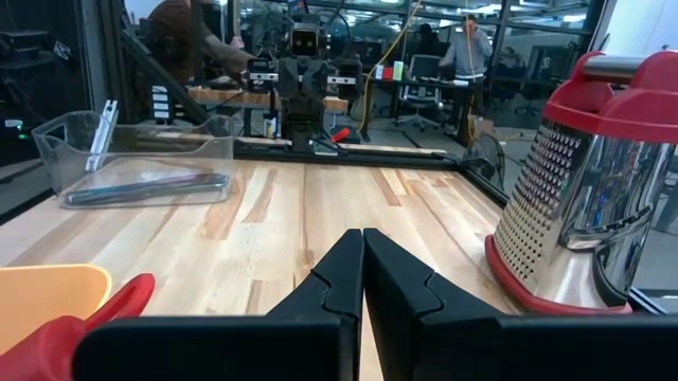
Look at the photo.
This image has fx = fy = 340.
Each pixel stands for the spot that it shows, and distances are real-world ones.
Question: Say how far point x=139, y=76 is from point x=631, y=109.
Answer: 776 mm

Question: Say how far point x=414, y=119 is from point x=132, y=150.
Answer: 4221 mm

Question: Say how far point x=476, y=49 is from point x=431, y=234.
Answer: 4486 mm

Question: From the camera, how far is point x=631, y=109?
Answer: 279 mm

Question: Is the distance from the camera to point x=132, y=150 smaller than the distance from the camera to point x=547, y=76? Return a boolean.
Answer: true

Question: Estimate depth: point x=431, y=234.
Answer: 504 mm

